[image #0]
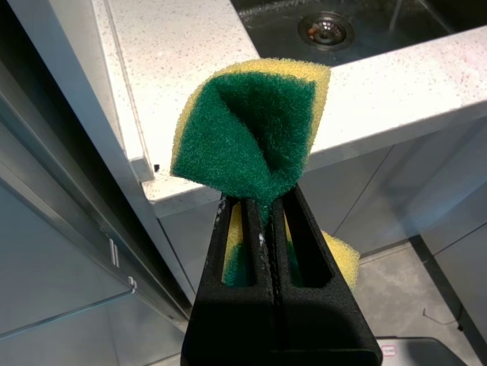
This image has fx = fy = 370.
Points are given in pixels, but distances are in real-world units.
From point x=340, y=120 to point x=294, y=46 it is 44.4 centimetres.
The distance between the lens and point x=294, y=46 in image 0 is 76.9 centimetres.
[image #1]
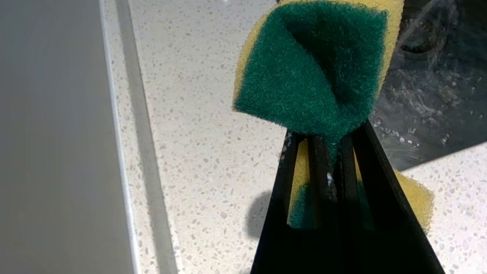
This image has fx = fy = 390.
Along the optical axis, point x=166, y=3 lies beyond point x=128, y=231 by 13.7 centimetres.
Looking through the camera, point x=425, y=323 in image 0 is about 112.5 centimetres away.
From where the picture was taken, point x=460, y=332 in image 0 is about 111.6 centimetres away.
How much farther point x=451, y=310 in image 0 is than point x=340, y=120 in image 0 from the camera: 76.3 centimetres.
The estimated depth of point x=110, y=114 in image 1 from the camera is 31.2 centimetres.
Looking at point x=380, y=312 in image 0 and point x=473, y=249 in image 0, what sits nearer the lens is point x=473, y=249 in image 0.
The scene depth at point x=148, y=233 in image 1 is 28.1 centimetres.
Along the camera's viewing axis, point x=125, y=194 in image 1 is 28.8 centimetres out.
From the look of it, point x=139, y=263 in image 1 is 27.0 centimetres from the camera.
